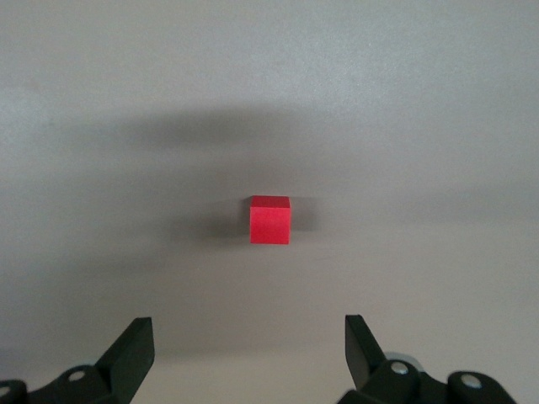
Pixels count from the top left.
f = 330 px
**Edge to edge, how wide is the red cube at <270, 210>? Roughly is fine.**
About 4 centimeters.

